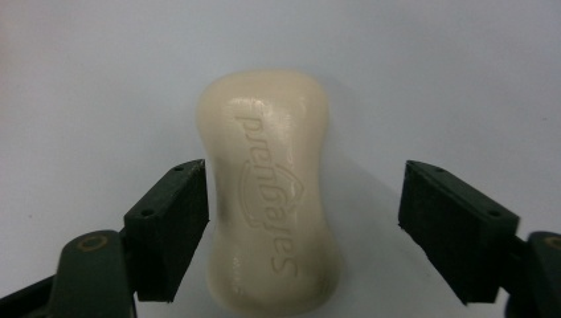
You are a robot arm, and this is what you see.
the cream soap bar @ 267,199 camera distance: 9.9 centimeters
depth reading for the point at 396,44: 13.4 centimeters
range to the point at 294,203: 10.0 centimeters
